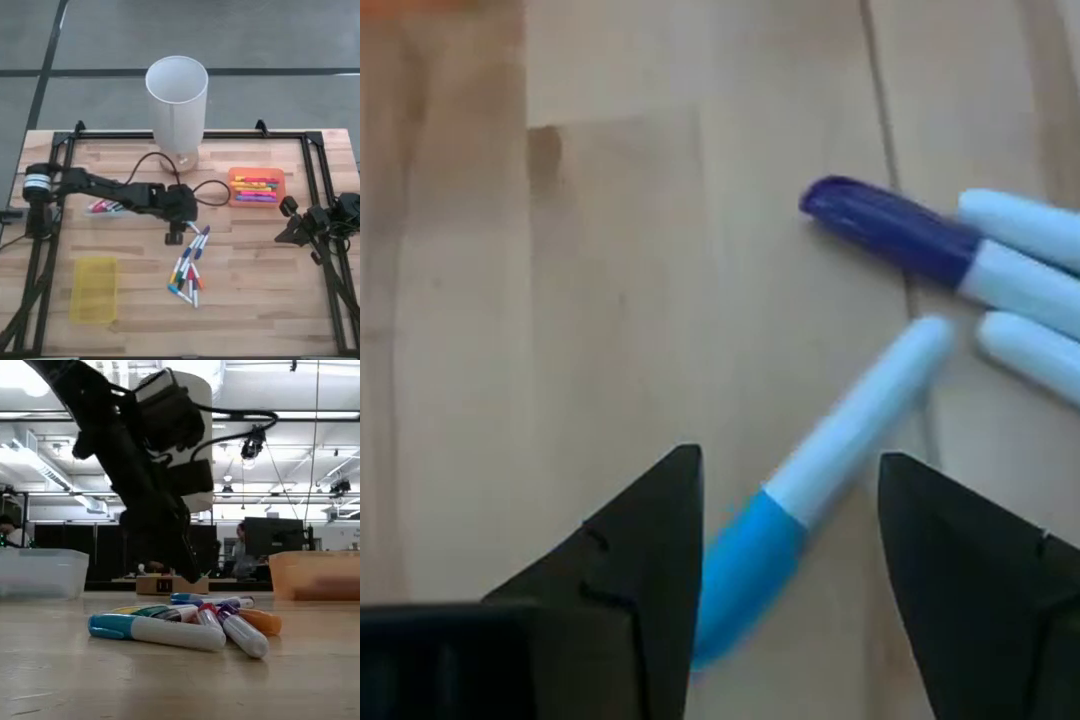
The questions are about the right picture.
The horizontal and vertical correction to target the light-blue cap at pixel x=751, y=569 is 0.8 cm to the left and 2.6 cm down.
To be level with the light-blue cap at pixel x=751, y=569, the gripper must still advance 1.0 cm.
